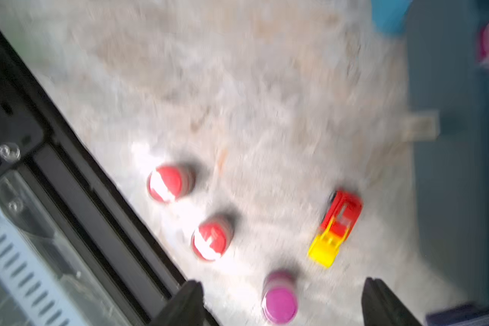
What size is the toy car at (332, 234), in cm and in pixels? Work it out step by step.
Real span ≈ 7.1 cm
Opposite edges: (320, 264), (351, 193)
Apparent span = √((351 − 320)² + (264 − 193)²) = 77 px
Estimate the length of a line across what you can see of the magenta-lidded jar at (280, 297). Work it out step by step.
Real span ≈ 3.1 cm
Opposite edges: (262, 297), (296, 297)
Apparent span = 296 − 262 = 34 px
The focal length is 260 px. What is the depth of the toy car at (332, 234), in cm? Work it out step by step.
Depth = focal length × real span / apparent span = 260 × 7.1 / 77 = 24.0 cm
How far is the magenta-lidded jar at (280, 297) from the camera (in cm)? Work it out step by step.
Depth = focal length × real span / apparent span = 260 × 3.1 / 34 = 23.7 cm
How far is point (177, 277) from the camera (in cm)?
26.0
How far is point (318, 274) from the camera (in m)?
0.27
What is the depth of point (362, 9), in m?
0.28
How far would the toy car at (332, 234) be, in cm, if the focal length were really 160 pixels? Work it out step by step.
Depth = focal length × real span / apparent span = 160 × 7.1 / 77 = 14.8 cm
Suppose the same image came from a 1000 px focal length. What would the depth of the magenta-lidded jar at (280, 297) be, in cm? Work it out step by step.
Depth = focal length × real span / apparent span = 1000 × 3.1 / 34 = 91.2 cm
